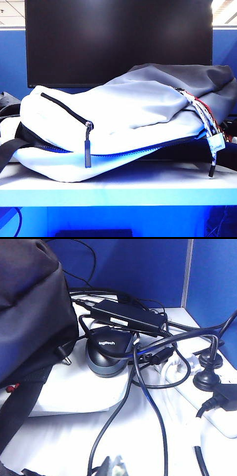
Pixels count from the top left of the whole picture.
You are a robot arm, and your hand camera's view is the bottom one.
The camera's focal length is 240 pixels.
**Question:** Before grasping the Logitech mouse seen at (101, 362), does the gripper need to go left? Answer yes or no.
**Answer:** yes

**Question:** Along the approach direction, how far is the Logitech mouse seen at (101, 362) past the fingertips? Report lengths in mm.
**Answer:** 187 mm

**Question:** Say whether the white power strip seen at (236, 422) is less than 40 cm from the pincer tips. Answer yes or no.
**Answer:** yes

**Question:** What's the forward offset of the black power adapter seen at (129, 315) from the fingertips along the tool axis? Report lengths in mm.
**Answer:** 330 mm

